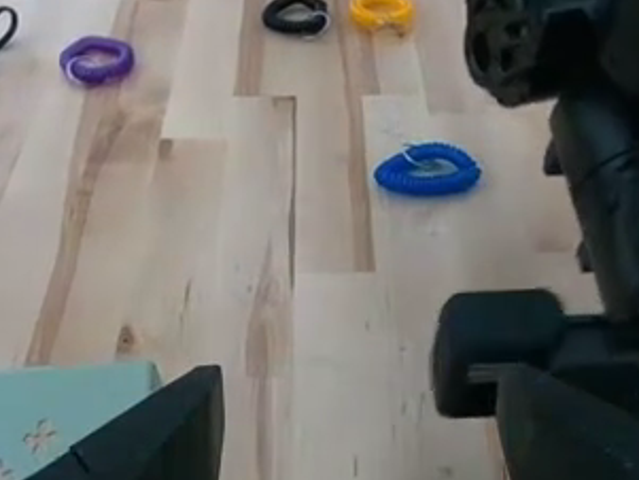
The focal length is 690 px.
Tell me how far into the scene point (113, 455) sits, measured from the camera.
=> Close to 7.1 centimeters.
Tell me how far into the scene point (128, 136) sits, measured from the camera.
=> Close to 44.4 centimeters.
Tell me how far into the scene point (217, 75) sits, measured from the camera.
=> Close to 48.9 centimeters.
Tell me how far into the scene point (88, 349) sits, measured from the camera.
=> Close to 33.6 centimeters.
